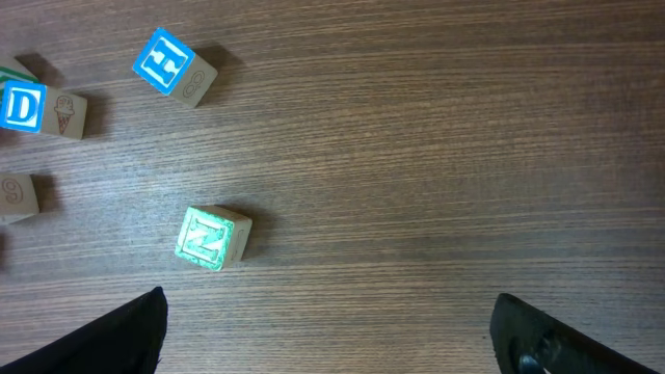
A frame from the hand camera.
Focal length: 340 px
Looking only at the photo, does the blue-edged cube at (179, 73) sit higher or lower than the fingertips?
higher
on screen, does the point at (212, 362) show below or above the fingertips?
below
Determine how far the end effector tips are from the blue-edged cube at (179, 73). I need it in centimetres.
16.2
